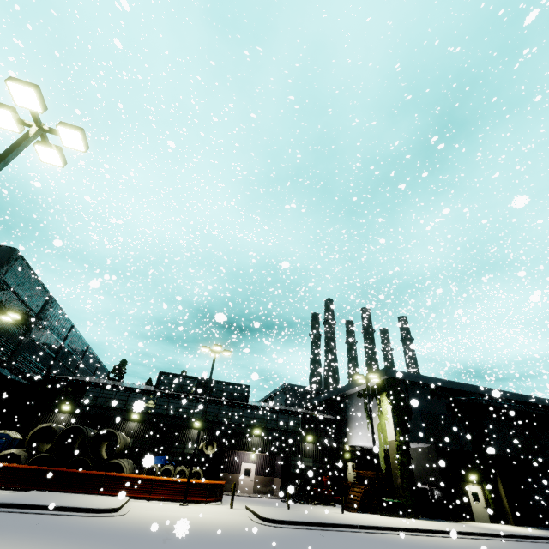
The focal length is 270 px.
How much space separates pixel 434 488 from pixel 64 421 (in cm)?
3291

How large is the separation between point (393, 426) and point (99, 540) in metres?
21.9

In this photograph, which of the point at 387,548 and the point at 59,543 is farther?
the point at 387,548

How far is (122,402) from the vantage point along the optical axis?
26859 millimetres

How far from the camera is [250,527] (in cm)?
1336

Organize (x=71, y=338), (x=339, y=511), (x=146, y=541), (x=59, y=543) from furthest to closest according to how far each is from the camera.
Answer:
(x=71, y=338) > (x=339, y=511) > (x=146, y=541) > (x=59, y=543)

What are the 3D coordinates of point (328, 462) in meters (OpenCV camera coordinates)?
(5.69, 20.00, 29.16)

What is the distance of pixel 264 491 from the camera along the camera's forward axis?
27.9 meters

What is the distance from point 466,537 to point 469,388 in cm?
1417

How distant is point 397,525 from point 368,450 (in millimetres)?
16660

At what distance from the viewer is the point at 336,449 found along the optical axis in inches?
1217

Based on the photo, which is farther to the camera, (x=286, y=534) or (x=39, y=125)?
(x=286, y=534)

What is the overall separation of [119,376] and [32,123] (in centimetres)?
5315

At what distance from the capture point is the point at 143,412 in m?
26.8

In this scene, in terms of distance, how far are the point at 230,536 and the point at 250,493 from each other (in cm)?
1956

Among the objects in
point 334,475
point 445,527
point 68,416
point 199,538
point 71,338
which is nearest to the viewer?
point 199,538

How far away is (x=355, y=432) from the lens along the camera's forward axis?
2911 centimetres

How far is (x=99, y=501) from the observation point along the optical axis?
47.9ft

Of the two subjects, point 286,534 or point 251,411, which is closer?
point 286,534

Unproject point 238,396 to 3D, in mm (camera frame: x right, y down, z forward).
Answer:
(-4383, 14695, 33000)

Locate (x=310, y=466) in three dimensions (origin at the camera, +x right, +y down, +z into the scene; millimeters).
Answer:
(3806, 20015, 28656)

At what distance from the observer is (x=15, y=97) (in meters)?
7.32

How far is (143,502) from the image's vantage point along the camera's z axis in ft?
55.2
